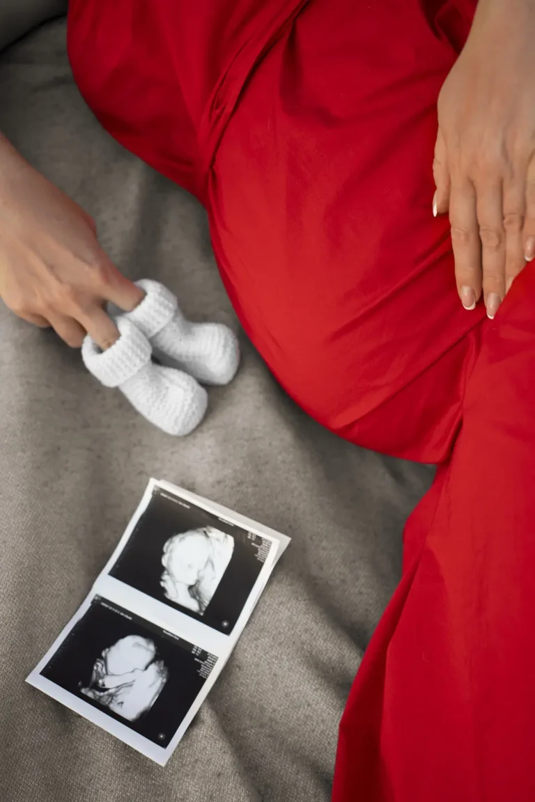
the depth at the ultrasound photo at (131, 670)? Roughly is fine. Tell me briefly.
The distance from the camera to the ultrasound photo at (131, 670) is 563 mm.
